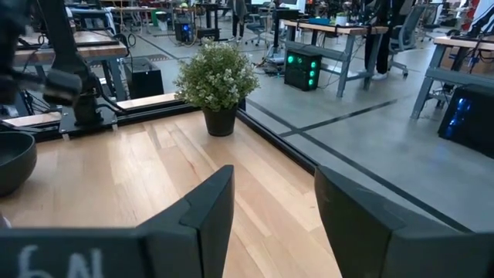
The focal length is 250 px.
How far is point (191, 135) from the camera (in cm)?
62.8
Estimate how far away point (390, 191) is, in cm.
171.5
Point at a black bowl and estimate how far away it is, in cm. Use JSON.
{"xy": [18, 143], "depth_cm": 45.5}
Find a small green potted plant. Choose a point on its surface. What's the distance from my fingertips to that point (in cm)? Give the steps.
Where the fingertips would meet: pixel (270, 181), depth: about 10.9 cm
Small green potted plant: pixel (217, 80), depth: about 52.1 cm
Forward = object depth - fingertip depth = 52.1 - 10.9 = 41.2 cm
Right of the fingertips: about -7.0 cm
Down from the fingertips: about -13.9 cm
Distance = sqrt(forward^2 + right^2 + down^2) = sqrt(41.2^2 + (-7.0)^2 + (-13.9)^2) = 44.0 cm
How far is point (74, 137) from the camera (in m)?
0.605
